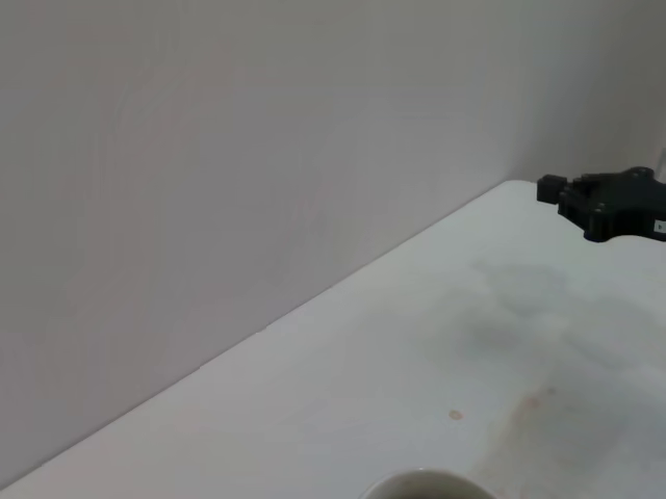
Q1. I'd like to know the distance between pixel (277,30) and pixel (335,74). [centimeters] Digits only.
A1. 6.8

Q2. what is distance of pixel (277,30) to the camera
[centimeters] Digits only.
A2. 42.8

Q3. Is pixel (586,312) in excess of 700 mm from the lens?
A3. nope

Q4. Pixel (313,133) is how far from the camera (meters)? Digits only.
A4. 0.487

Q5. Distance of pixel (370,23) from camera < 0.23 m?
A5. nope

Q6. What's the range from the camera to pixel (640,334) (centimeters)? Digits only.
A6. 52.9

